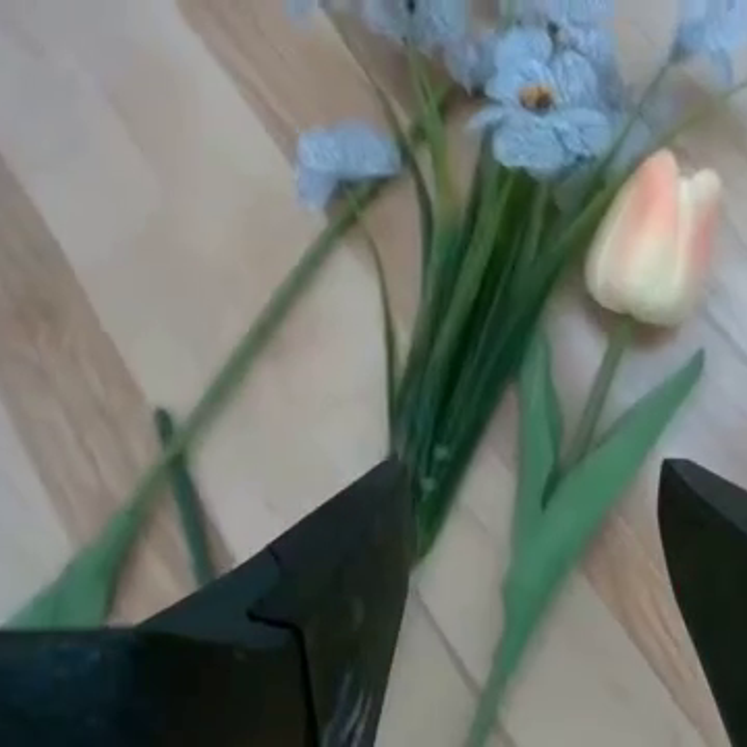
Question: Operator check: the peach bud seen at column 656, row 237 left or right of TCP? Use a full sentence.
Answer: For alignment with the peach bud seen at column 656, row 237, the direction of travel is right.

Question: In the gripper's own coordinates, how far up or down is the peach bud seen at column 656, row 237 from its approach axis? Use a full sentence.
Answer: In the tool frame, the vertical correction needed to align with the peach bud seen at column 656, row 237 is 2.7 cm up.

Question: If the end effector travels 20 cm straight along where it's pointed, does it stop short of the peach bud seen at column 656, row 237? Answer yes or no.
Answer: No.

